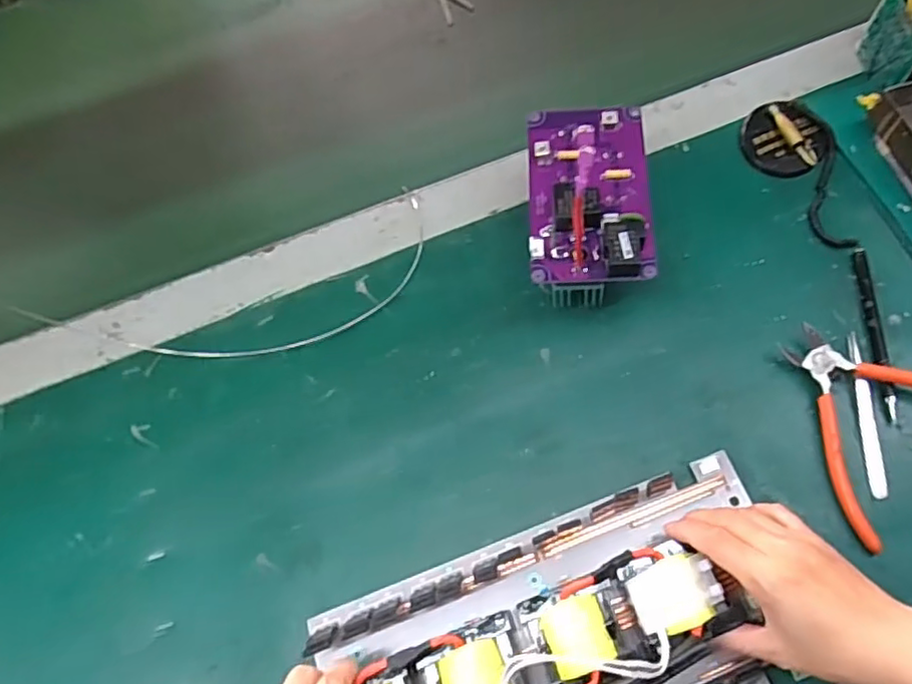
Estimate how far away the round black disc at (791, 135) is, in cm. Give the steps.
Edge pixels: (739, 139), (833, 139)
Physical size parallel to the image plane ≈ 7.9 cm
Apparent size = 833 - 739 = 94 px
Focal length ≈ 640 px
Depth = focal length · physical size / apparent size = 640 · 7.9 / 94 = 53.8 cm
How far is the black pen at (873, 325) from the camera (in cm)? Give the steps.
Edge pixels: (856, 248), (894, 424)
Physical size parallel to the image plane ≈ 13.2 cm
Apparent size = √((894 - 856)² + (424 - 248)²) = 180 px
Depth = focal length · physical size / apparent size = 640 · 13.2 / 180 = 46.9 cm
